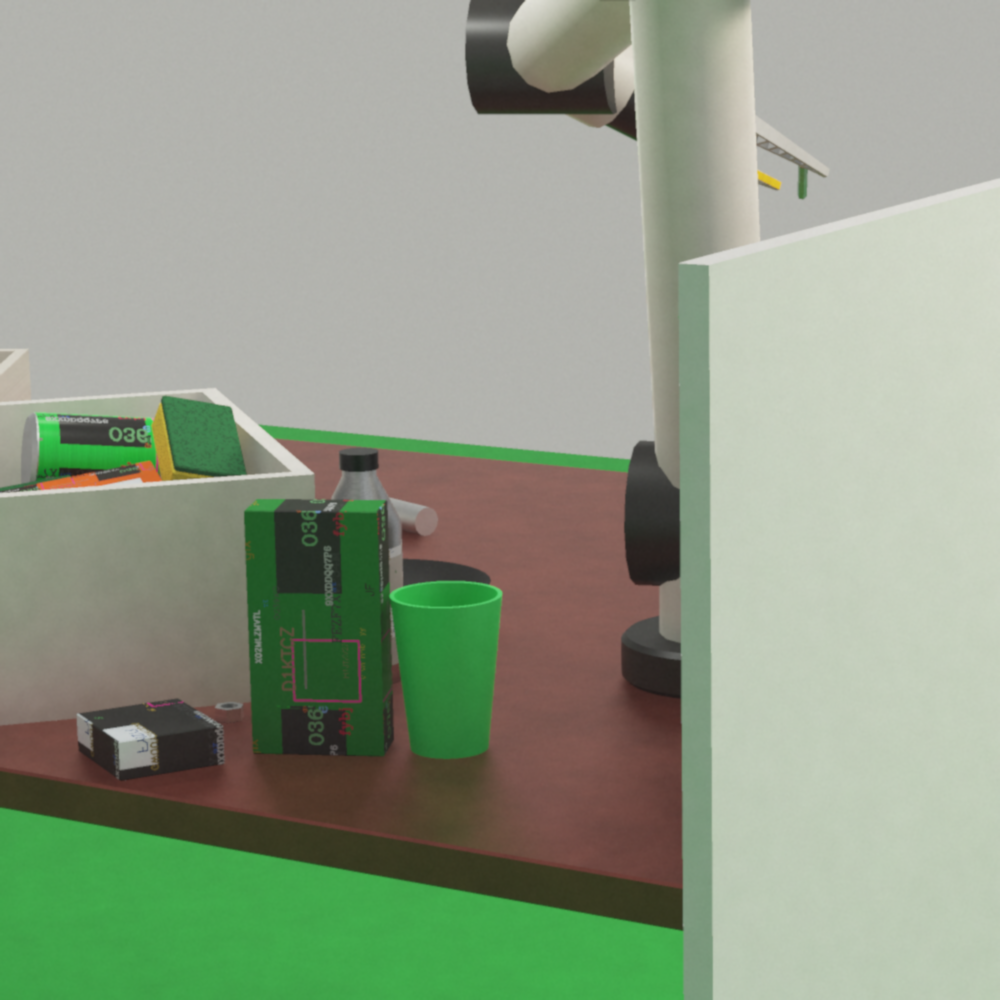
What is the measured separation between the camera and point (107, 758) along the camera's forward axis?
2.108 m

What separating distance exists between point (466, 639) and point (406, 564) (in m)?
0.527

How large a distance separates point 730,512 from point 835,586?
0.551ft

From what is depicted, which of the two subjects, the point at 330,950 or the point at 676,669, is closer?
the point at 676,669

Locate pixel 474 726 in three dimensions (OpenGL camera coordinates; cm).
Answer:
(-1.8, -15.8, -212.7)

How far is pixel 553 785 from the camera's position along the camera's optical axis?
206.2cm

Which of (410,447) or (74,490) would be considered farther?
(410,447)

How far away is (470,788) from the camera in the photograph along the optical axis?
2.059m

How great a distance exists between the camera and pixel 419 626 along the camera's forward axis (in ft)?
6.897

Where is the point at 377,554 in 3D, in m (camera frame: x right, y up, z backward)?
(-0.085, -0.038, -2.105)

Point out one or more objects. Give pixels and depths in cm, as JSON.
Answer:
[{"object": "sponge", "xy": [196, 440], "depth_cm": 239.9}]

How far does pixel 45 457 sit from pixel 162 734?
456mm

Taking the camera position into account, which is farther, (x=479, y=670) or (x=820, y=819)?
(x=479, y=670)

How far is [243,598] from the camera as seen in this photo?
7.428ft

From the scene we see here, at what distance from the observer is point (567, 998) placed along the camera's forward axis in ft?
12.718

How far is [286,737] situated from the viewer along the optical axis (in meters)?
2.142

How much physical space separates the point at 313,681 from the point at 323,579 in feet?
0.243

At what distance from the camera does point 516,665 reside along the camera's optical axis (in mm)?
2369
